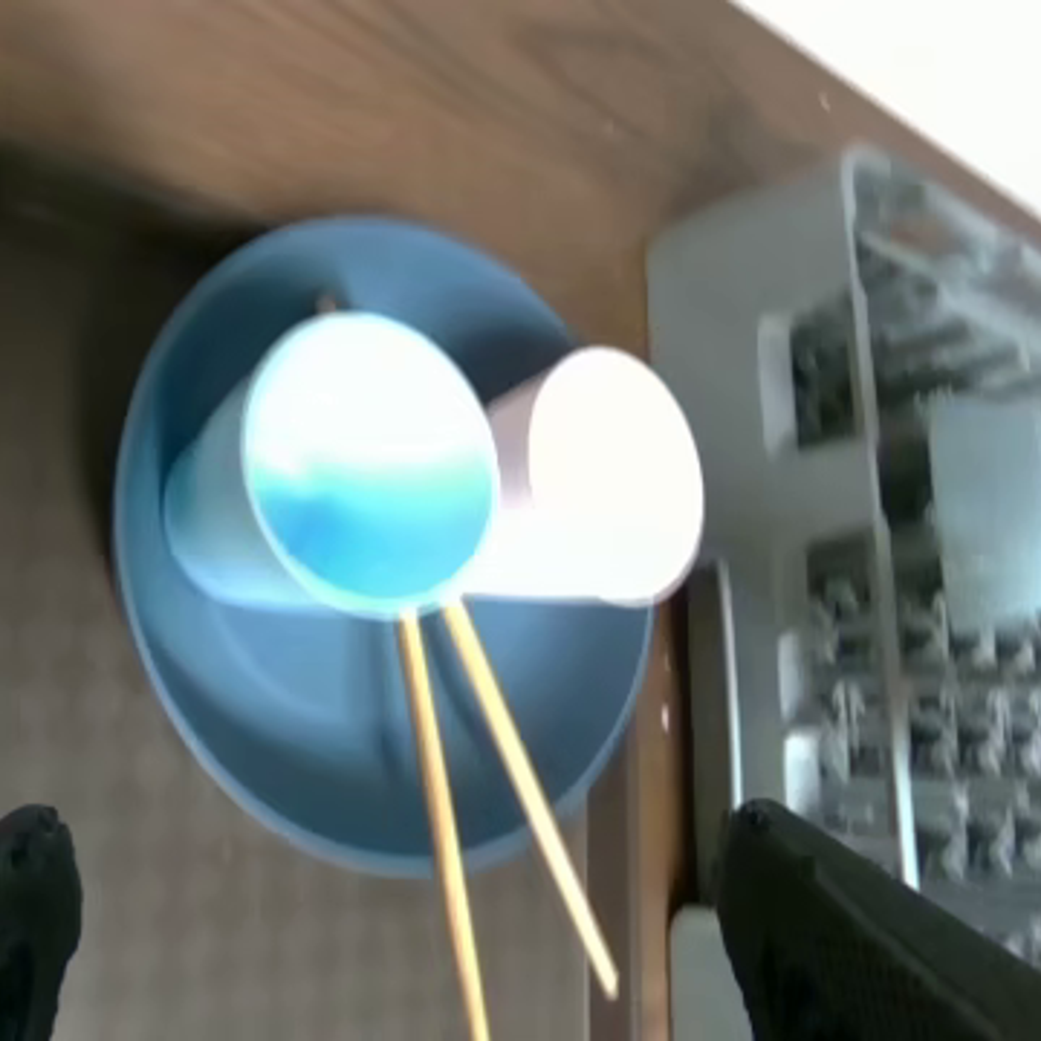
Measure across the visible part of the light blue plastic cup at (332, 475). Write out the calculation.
Physical size ≈ 7.4 cm
Opposite edges: (322, 606), (345, 312)
Size in the image = √((345 − 322)² + (606 − 312)²) = 295 px
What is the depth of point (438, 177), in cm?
38.9
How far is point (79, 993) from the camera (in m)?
0.259
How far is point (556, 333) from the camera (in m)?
0.341
